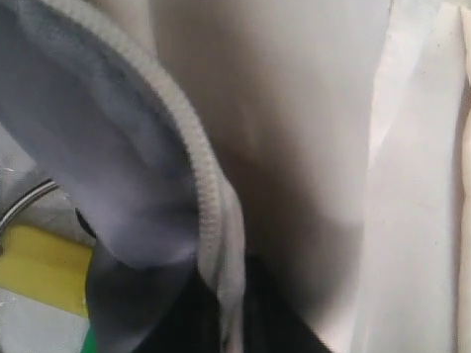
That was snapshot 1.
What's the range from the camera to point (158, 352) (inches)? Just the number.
3.0
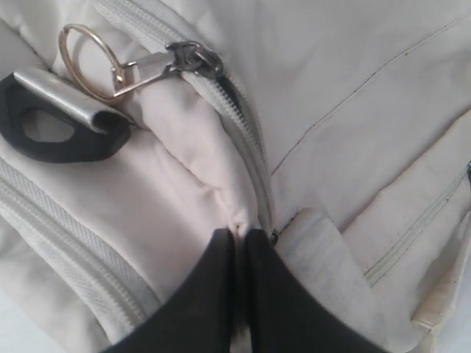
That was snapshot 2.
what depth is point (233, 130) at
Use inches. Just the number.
4.9
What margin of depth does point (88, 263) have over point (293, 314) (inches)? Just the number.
1.6
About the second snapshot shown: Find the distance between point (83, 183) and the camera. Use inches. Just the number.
4.9
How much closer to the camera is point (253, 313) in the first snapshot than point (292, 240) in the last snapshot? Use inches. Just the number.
3.0
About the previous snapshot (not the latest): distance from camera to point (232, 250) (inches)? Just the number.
4.1
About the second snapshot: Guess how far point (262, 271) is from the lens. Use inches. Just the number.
3.5
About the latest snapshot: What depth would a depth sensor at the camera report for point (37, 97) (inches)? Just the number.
5.1
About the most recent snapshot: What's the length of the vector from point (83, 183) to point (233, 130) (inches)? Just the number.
2.1
